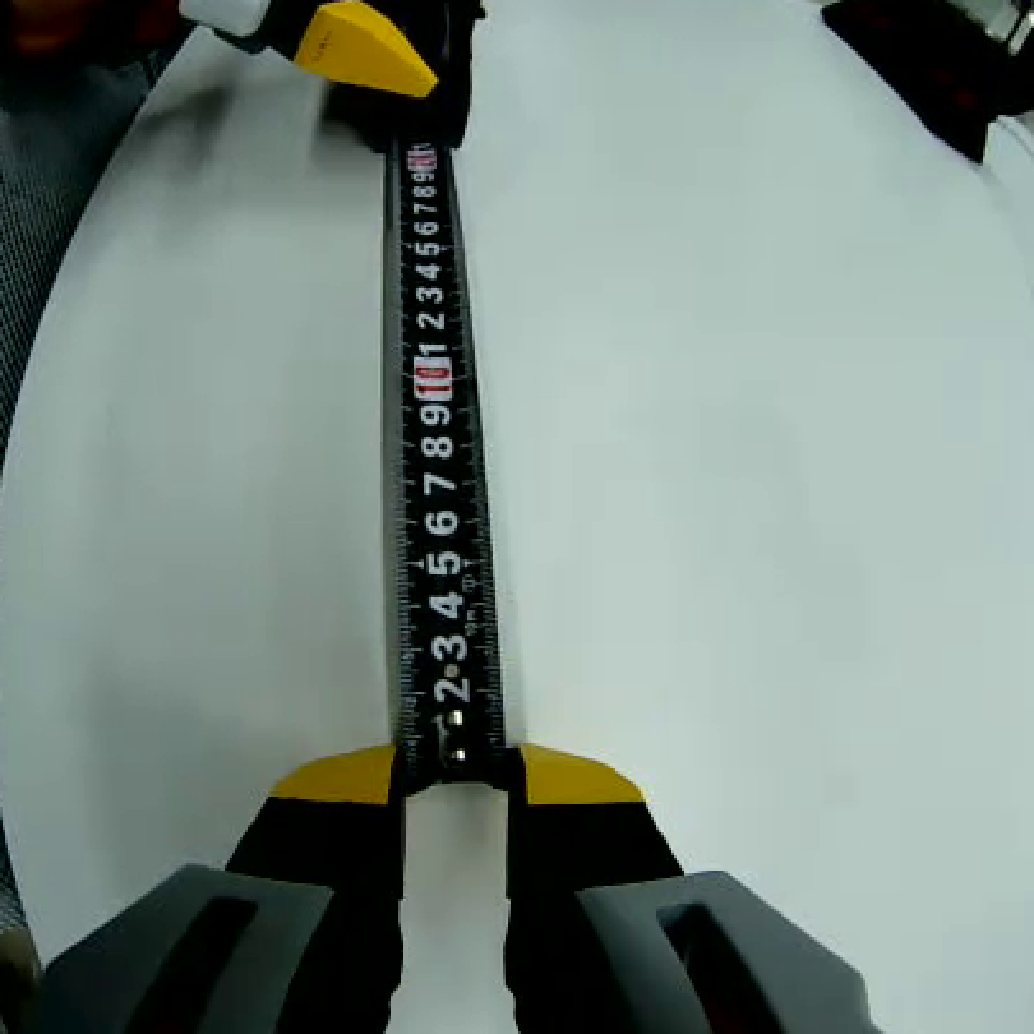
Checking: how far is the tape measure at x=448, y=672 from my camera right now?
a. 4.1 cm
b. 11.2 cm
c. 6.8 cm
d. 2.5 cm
b
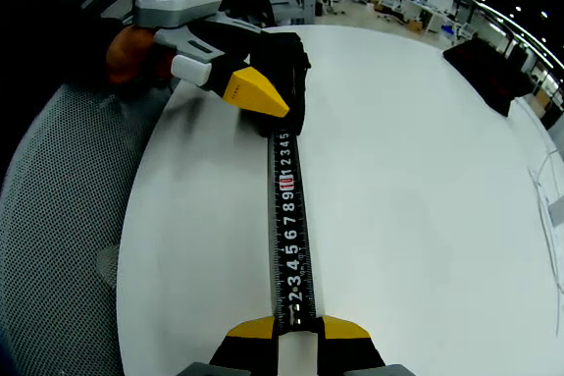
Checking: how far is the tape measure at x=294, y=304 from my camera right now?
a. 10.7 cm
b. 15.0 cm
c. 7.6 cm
a
